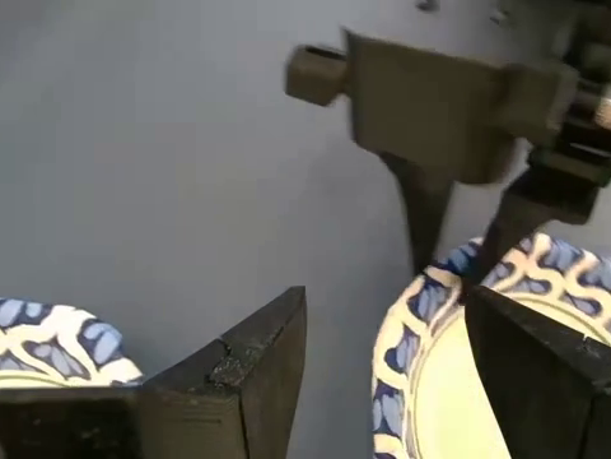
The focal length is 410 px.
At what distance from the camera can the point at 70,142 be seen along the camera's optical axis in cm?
25.5

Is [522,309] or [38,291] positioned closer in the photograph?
[522,309]

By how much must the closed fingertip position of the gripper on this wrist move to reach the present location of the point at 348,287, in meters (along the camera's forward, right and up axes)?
(0.138, 0.004, -0.014)

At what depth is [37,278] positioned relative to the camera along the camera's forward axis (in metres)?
0.226

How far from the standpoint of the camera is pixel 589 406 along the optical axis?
2.19 inches

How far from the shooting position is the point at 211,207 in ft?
0.826

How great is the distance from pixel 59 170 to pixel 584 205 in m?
0.267

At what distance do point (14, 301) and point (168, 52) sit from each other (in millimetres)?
186

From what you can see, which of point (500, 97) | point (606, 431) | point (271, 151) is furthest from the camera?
point (271, 151)

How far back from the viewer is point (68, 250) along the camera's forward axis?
233 millimetres

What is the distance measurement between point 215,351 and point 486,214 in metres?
0.252

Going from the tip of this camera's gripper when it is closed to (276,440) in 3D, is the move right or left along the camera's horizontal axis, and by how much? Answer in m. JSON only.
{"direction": "left", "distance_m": 0.027}

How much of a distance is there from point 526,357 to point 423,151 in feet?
0.249

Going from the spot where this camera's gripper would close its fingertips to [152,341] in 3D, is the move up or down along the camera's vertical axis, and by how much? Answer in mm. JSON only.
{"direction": "down", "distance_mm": 38}

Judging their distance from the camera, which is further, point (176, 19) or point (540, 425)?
point (176, 19)

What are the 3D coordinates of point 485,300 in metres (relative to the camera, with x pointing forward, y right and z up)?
(0.091, 0.042, -0.016)

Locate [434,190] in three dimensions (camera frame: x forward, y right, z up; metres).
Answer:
(0.183, 0.059, 0.018)

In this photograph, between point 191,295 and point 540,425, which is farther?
point 191,295

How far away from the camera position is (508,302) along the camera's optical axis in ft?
0.293

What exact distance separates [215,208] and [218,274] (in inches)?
1.59

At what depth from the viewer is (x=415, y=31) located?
0.328 meters

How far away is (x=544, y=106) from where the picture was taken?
10.2cm

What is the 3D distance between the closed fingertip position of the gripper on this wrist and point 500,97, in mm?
65

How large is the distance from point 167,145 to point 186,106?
31 millimetres

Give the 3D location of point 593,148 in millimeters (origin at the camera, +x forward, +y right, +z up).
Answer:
(142, 107, 30)

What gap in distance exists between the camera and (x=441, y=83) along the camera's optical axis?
0.116 m

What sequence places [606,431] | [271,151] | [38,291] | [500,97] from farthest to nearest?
[271,151]
[38,291]
[500,97]
[606,431]
